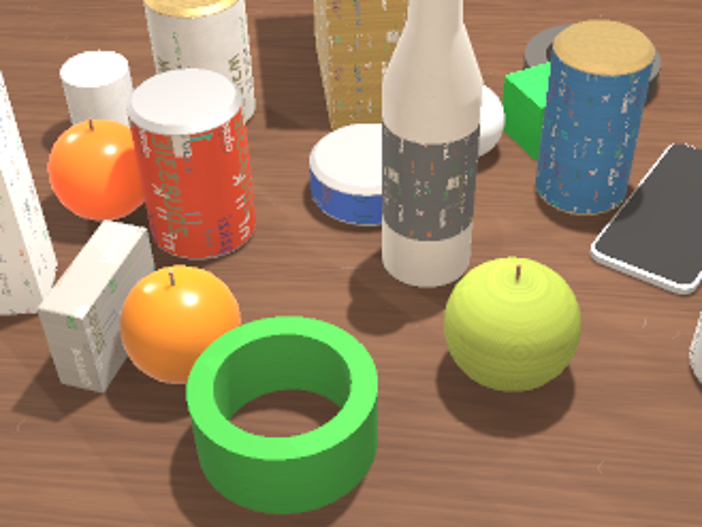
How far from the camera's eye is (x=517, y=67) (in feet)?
2.931

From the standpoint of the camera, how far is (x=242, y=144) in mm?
678

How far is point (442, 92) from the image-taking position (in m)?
0.594

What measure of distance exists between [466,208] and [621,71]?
13.1cm

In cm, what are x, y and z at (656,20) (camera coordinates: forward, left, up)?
(94.9, -27.8, 22.1)

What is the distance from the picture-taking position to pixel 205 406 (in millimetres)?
553

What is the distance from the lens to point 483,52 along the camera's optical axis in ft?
2.995

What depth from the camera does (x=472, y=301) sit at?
0.584 metres

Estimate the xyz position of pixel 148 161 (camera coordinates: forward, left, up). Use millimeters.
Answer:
(665, 129, 65)

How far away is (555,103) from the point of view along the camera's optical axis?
2.286 feet

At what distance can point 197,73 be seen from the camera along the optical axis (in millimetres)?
686

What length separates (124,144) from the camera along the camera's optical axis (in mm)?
715

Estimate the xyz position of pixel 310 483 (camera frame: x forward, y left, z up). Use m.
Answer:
(0.542, 0.021, -0.116)
